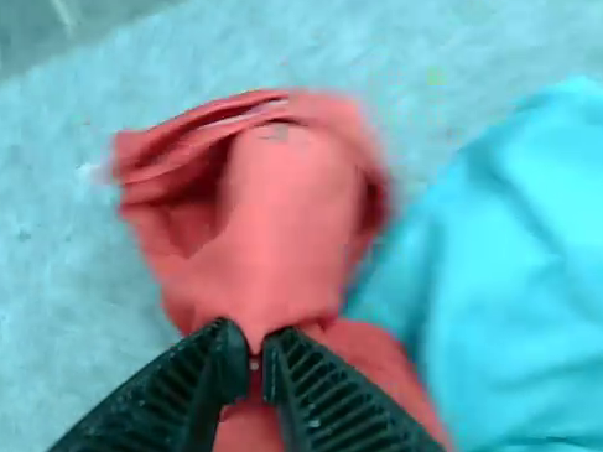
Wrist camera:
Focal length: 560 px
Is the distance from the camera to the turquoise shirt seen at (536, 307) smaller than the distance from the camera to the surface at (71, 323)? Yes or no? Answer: Yes
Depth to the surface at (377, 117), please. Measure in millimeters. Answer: Around 267 millimeters
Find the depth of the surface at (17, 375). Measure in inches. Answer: Around 9.5 inches
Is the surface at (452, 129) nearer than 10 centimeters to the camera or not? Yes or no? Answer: No
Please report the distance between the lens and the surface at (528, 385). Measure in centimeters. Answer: Around 19.0 centimeters
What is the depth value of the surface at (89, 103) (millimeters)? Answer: Around 262 millimeters
